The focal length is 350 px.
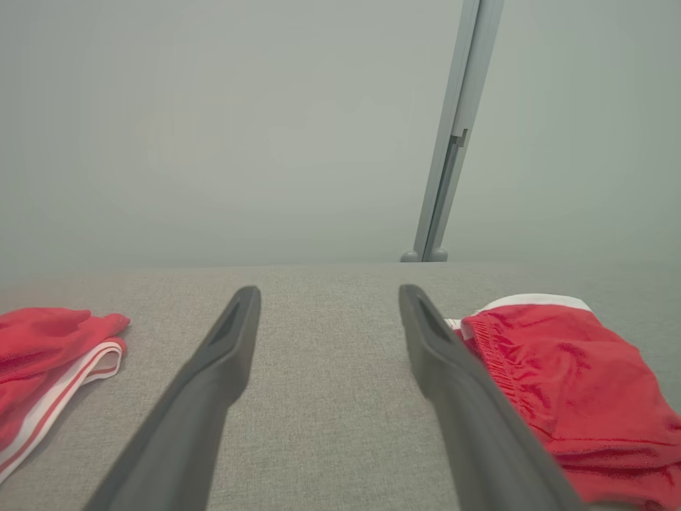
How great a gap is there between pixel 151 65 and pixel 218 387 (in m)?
0.62

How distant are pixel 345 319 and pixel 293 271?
0.406 ft

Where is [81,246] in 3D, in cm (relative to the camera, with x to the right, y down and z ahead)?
(-48.2, -1.7, 63.4)

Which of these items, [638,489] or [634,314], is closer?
[638,489]

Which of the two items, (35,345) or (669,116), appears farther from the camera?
(669,116)

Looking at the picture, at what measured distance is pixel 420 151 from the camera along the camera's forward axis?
2.255 ft

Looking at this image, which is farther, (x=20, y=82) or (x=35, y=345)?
(x=20, y=82)

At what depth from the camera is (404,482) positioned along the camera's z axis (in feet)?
0.67

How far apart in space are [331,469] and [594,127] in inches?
33.23

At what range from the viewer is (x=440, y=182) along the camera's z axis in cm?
73.8

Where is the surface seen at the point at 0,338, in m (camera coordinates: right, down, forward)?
(-0.217, 0.053, 0.209)

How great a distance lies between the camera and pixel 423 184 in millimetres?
721

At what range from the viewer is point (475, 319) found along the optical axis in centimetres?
27.6

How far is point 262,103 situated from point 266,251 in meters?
0.28

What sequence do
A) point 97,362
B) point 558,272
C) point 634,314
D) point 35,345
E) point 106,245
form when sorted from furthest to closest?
point 106,245
point 558,272
point 634,314
point 97,362
point 35,345

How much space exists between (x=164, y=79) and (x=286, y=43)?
201mm

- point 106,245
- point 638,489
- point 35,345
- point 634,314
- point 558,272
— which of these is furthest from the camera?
point 106,245

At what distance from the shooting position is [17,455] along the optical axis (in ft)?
0.63

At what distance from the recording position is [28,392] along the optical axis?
8.24 inches

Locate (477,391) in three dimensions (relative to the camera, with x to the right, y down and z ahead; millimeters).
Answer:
(27, 27, 67)

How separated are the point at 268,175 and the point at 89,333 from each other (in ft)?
1.47

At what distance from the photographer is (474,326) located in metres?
0.27

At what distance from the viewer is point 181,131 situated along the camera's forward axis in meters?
0.59
